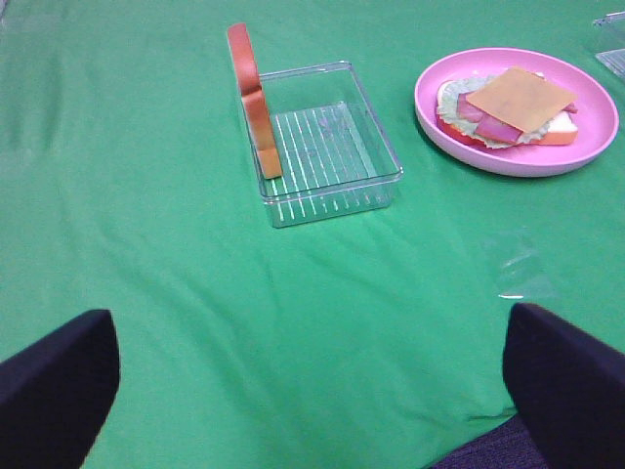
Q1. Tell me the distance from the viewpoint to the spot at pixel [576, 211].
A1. 46.3 cm

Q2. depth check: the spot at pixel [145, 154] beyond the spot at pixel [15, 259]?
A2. yes

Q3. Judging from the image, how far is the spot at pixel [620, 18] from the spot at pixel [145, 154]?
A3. 60.0 cm

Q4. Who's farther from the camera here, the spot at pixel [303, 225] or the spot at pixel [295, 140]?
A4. the spot at pixel [295, 140]

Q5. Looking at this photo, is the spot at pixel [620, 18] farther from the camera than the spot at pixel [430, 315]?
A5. yes

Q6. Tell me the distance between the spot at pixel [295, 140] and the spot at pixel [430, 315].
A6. 24.8 cm

